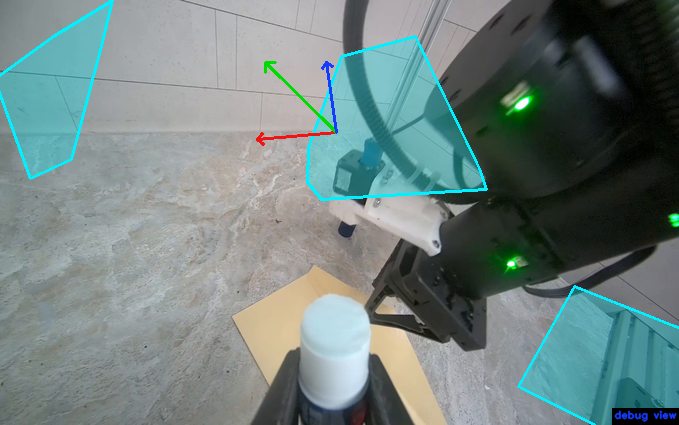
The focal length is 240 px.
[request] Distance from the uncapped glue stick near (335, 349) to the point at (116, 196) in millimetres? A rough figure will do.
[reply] roughly 403 mm
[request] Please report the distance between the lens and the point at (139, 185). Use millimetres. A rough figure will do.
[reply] roughly 355 mm
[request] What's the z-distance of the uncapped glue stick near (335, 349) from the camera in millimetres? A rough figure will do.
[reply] roughly 70 mm
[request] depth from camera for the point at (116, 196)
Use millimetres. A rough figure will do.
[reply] roughly 331 mm
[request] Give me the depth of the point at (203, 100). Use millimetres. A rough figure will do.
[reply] roughly 494 mm
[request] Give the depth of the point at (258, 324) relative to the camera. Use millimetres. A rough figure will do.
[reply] roughly 268 mm
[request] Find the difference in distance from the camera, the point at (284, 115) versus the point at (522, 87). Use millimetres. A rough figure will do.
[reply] roughly 533 mm
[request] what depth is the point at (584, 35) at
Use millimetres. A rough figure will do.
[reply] roughly 78 mm
